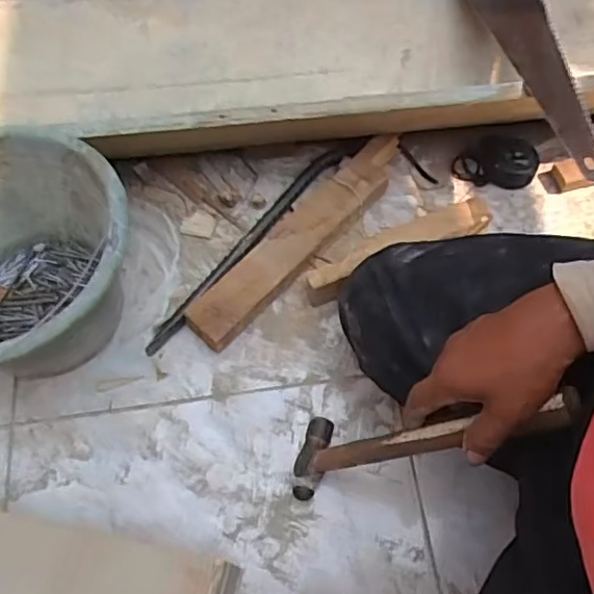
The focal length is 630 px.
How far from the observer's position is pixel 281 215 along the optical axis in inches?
30.14

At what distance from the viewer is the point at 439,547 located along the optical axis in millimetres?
599

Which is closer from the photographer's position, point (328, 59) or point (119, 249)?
point (119, 249)

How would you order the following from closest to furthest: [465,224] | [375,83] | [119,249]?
[119,249], [465,224], [375,83]

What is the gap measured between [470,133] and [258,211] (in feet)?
0.934

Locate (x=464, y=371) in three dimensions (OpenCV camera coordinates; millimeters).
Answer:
(116, 52, 434)

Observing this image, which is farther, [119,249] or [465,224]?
[465,224]

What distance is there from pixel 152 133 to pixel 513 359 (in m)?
0.439

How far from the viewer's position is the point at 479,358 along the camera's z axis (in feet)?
1.412

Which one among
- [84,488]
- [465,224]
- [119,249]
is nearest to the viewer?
[119,249]

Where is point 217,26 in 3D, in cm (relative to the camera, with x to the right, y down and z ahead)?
(-9.7, -33.2, 78.1)

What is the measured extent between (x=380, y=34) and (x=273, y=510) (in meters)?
0.571

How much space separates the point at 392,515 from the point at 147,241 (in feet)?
1.369

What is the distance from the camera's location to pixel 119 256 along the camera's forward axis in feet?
1.868

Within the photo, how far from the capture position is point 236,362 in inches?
27.09

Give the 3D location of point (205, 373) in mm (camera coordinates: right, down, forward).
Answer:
(-97, 82, 681)

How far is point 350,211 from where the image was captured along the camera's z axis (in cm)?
73.3

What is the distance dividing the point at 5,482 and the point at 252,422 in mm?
247

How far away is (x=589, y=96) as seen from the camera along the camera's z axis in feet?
2.257

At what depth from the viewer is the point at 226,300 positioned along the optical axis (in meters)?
0.685

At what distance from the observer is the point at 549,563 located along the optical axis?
0.460 meters

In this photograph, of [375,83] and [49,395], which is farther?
[375,83]

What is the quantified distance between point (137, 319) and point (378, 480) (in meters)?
0.318
